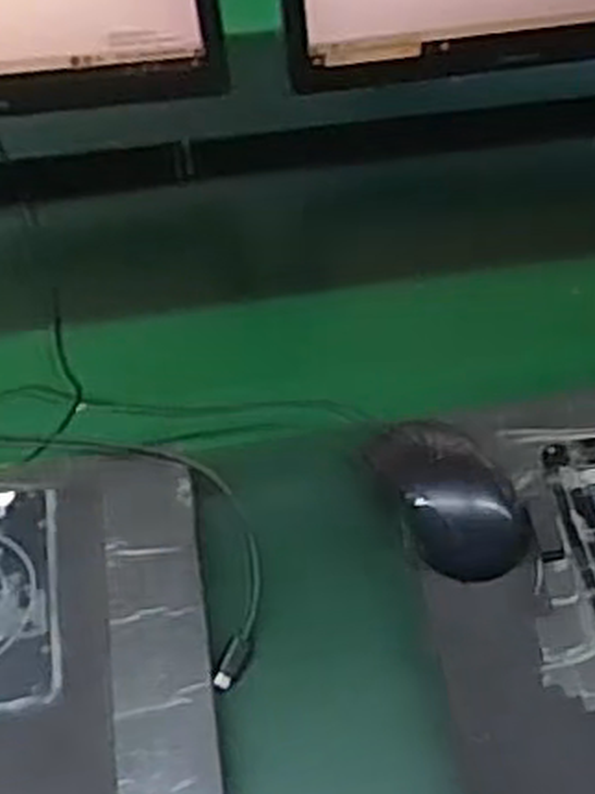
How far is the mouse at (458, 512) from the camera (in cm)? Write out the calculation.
Opposite edges: (397, 424), (503, 577)
Real size: about 10.8 cm
Size in the image = sqrt((503 - 397)^2 + (577 - 424)^2) = 186 px
Focal length: about 1040 px
Depth = focal length * real size / size in the image = 1040 * 10.8 / 186 = 60.4 cm
